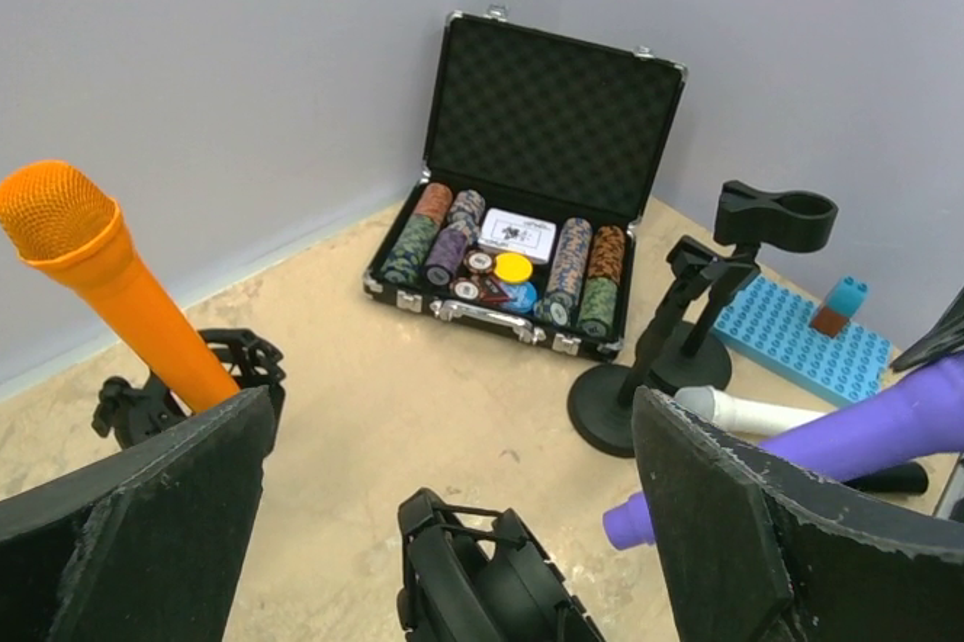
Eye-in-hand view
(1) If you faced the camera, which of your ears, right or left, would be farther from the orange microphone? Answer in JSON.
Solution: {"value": "left"}
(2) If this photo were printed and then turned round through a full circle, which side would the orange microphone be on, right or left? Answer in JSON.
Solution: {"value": "left"}
